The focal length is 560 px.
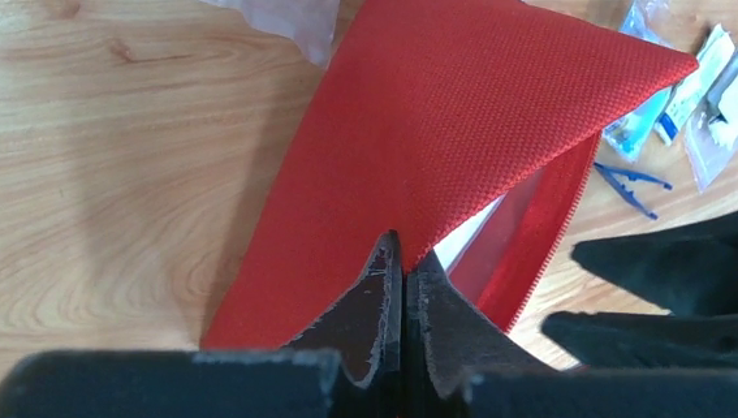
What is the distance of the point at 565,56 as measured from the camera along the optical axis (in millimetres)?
134

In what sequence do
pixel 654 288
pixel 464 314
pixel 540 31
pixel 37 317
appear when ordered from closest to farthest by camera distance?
pixel 464 314, pixel 540 31, pixel 37 317, pixel 654 288

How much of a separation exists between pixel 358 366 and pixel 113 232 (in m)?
0.167

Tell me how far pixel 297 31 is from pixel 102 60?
70 mm

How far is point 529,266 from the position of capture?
204mm

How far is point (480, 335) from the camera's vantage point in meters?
0.084

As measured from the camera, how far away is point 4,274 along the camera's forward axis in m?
0.198

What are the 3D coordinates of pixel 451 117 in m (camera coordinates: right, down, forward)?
(0.021, -0.023, 0.138)

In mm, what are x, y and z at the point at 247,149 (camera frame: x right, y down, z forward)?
(-48, -24, 227)

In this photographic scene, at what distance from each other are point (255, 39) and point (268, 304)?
9.8 cm

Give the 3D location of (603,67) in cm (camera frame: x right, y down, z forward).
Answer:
(5.6, -3.4, 12.9)

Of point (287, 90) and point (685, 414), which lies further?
point (287, 90)

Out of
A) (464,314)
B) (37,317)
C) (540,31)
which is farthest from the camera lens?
(37,317)

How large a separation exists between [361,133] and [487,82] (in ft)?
0.144

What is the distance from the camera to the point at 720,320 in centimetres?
20.3

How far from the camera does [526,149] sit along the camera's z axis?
0.123m

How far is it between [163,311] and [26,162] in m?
0.078

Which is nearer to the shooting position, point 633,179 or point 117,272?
point 117,272

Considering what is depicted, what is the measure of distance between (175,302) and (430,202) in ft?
0.479

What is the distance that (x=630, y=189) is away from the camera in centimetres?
38.8

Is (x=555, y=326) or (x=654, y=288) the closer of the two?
(x=555, y=326)

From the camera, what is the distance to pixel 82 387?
0.113 feet

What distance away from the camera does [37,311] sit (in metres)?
0.209
